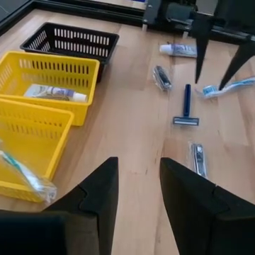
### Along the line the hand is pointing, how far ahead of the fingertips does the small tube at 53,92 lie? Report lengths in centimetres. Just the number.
26.8

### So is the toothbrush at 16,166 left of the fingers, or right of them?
left

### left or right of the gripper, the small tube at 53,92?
left

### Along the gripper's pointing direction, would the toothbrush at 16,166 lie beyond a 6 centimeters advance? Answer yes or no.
yes

